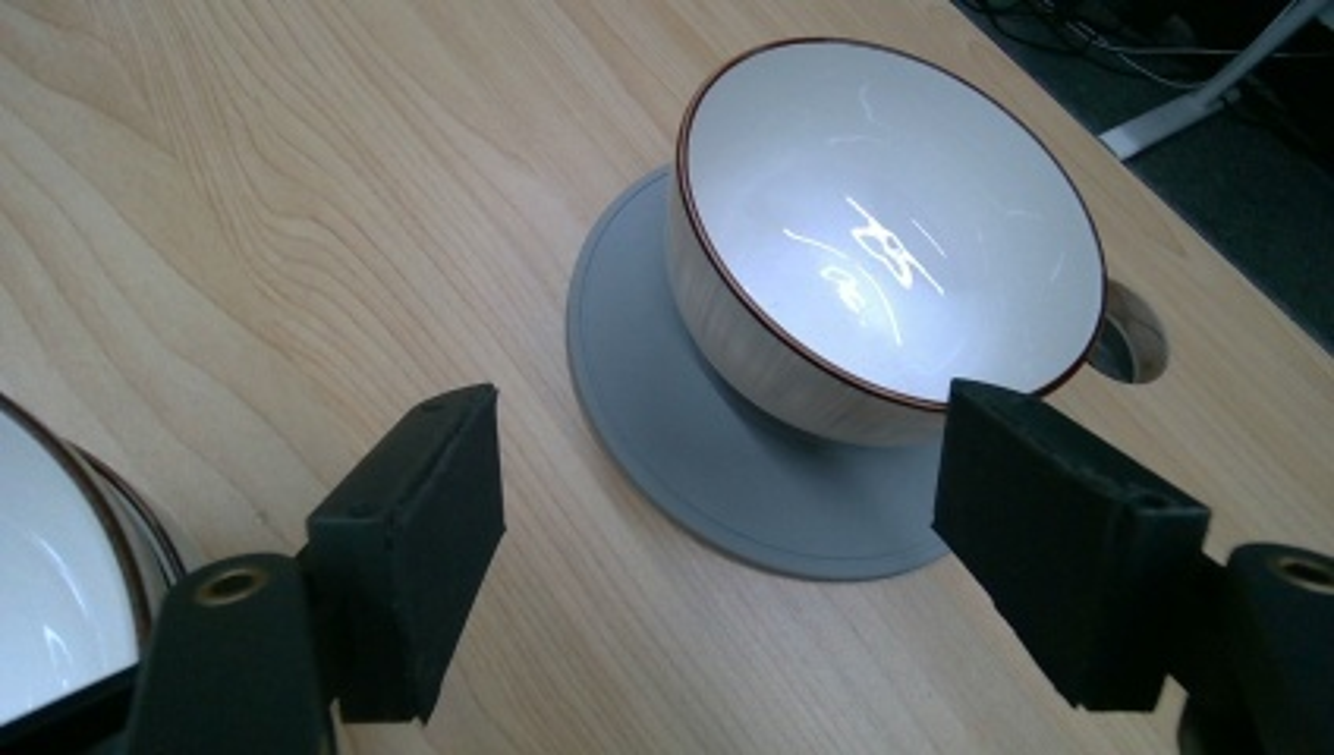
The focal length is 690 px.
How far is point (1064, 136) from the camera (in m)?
0.32
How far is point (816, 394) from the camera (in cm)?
15.4
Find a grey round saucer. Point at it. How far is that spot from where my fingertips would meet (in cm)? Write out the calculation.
Where the fingertips would meet: pixel (719, 417), depth ≈ 11.2 cm
Grey round saucer: pixel (709, 457), depth ≈ 20.2 cm
Ahead = object depth − fingertip depth = 20.2 − 11.2 = 9.0 cm
Right of the fingertips ≈ 0.4 cm
Down from the fingertips ≈ 1.7 cm
Total distance = √(ahead² + right² + down²) = √(9.0² + 0.4² + 1.7²) = 9.2 cm
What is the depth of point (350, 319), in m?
0.20
